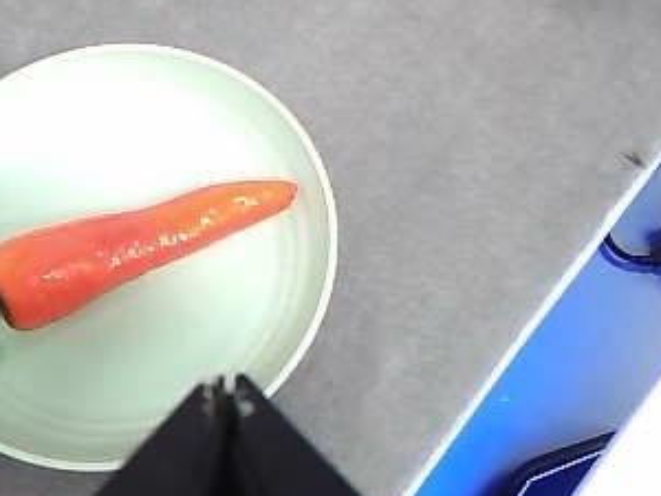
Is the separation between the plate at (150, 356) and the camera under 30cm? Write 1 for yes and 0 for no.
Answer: 0
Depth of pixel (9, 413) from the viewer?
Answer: 42.7cm or so.
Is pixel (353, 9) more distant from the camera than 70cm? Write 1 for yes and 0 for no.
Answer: 0
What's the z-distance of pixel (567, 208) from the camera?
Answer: Looks like 47.0cm.
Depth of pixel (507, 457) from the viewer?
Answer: Close to 121.1cm.
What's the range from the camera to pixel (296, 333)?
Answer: Roughly 42.9cm.
